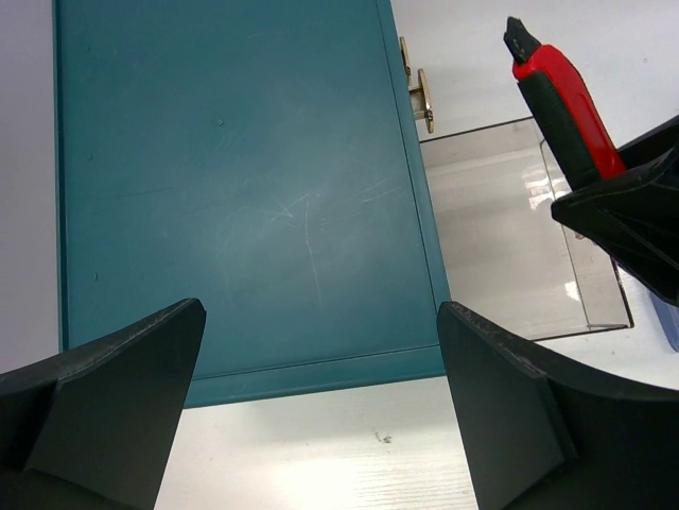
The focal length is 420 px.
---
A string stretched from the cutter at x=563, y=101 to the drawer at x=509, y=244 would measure 25 cm.
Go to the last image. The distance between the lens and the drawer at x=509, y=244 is 42 cm.
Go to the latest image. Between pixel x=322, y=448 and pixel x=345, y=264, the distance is 29 cm.
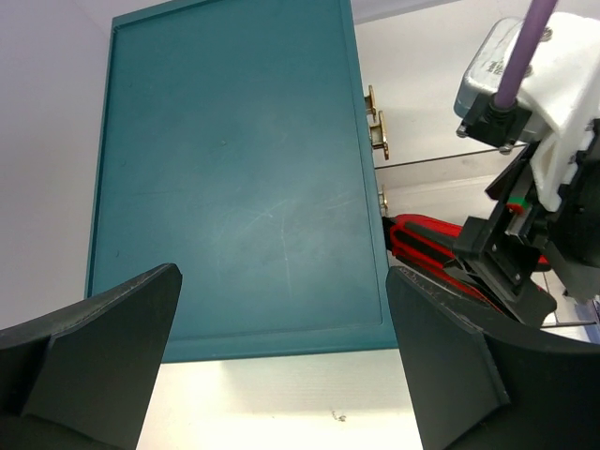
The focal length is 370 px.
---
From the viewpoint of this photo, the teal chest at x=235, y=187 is 28 cm away.
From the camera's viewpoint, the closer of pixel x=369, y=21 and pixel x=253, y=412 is pixel x=253, y=412.
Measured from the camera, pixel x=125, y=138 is 32 cm away.
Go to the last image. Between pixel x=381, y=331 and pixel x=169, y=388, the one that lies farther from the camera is pixel x=169, y=388.
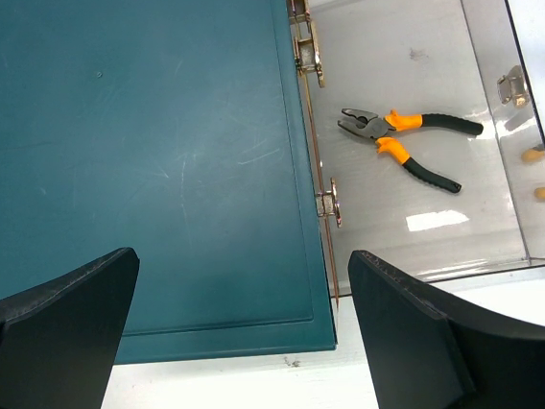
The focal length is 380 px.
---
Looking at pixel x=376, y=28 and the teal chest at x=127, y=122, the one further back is pixel x=376, y=28.
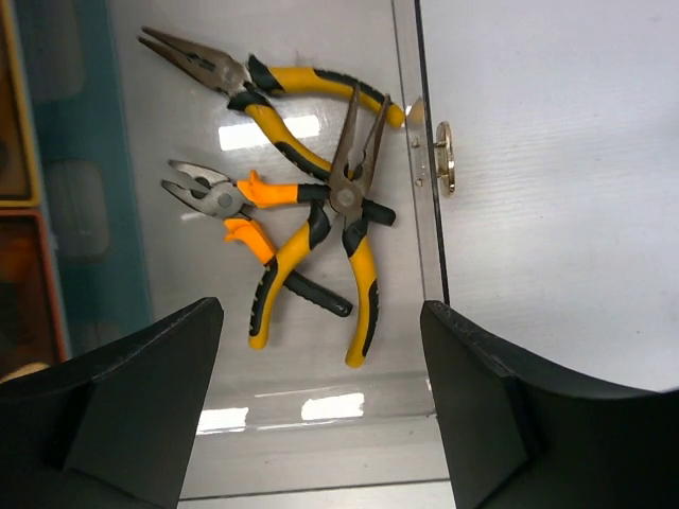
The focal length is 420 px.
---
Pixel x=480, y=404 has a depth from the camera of 9 cm.
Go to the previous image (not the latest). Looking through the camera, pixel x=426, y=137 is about 40 cm away.
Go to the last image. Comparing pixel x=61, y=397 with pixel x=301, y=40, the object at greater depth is pixel x=301, y=40.
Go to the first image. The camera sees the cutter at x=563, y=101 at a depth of 20 cm.
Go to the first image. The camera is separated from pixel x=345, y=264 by 22 cm.
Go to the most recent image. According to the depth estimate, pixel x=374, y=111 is 25 cm from the camera.
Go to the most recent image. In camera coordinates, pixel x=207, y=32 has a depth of 26 cm.
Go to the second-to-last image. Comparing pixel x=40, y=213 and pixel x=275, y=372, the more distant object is pixel x=275, y=372.
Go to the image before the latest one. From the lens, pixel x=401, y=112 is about 41 cm away.
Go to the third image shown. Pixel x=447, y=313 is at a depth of 8 cm.
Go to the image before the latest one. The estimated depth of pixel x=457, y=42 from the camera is 41 cm.
